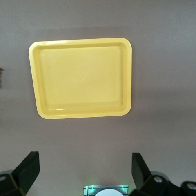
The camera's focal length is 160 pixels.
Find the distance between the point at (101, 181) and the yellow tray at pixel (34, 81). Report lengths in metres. About 0.492 metres.
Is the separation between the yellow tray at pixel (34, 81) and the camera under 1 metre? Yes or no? Yes.
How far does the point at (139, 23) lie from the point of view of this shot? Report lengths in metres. About 0.514 metres.
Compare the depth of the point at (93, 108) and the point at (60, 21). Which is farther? The point at (93, 108).
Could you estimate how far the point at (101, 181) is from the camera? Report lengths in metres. About 0.671 metres.
